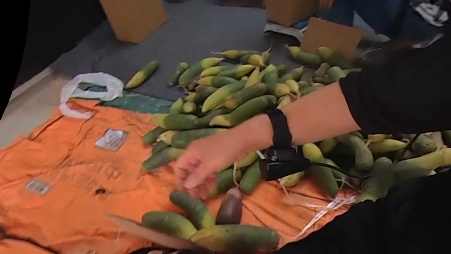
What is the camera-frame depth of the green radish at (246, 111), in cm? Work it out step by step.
Edge pixels: (211, 126), (274, 96)
Actual size across the view ≈ 24.3 cm
Size in pixels = √((274 − 211)² + (126 − 96)²) = 70 px
Focal length ≈ 240 px
Depth = focal length × actual size ÷ size in pixels = 240 × 24.3 ÷ 70 = 83.3 cm
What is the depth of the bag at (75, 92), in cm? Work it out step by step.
Edge pixels: (61, 113), (115, 76)
Actual size across the view ≈ 32.8 cm
Size in pixels = √((115 − 61)² + (113 − 76)²) = 65 px
Depth = focal length × actual size ÷ size in pixels = 240 × 32.8 ÷ 65 = 121.1 cm
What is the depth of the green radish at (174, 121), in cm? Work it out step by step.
Edge pixels: (152, 120), (198, 122)
Actual size across the view ≈ 17.4 cm
Size in pixels = √((198 − 152)² + (122 − 120)²) = 46 px
Depth = focal length × actual size ÷ size in pixels = 240 × 17.4 ÷ 46 = 90.8 cm
